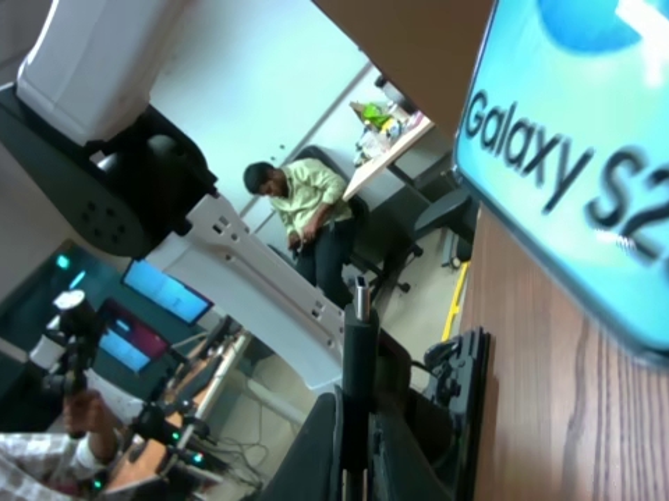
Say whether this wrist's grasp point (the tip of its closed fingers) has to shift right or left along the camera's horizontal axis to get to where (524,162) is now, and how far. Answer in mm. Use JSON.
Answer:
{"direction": "right", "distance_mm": 21}

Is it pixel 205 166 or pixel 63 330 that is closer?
pixel 205 166

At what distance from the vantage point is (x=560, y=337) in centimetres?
44.4

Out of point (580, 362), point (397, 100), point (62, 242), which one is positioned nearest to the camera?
point (580, 362)

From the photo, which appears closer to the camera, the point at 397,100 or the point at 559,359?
the point at 559,359

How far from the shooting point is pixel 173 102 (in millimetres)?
2448

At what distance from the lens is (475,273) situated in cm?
65.7

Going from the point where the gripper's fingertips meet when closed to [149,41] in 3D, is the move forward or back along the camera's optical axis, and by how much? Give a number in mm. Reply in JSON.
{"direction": "forward", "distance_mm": 162}

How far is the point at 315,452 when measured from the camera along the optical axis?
0.221 feet

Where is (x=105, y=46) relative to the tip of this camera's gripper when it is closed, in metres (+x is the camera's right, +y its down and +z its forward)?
(-0.131, -0.148, 0.160)

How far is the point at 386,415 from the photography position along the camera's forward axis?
0.081 meters

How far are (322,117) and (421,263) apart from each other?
92.1 cm

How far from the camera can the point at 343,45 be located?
2112 mm

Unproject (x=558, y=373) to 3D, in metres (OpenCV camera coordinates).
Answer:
(0.214, 0.118, 0.420)

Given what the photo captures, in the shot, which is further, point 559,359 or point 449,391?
point 449,391

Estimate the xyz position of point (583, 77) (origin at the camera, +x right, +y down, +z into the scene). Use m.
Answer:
(0.029, -0.020, 0.051)

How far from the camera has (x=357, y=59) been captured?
6.997 ft

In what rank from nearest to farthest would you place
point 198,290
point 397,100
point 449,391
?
point 198,290 < point 449,391 < point 397,100

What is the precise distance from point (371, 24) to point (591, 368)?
1.929ft

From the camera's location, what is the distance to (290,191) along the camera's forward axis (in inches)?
90.87

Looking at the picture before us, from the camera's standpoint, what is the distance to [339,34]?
6.849 ft

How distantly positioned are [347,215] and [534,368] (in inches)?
75.82

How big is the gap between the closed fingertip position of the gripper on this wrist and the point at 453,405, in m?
0.421

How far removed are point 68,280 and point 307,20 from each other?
7.985 ft

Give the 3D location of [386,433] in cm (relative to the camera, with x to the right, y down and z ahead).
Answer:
(0.9, 3.0, 7.4)

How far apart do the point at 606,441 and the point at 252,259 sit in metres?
0.312

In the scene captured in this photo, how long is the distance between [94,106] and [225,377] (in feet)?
4.060
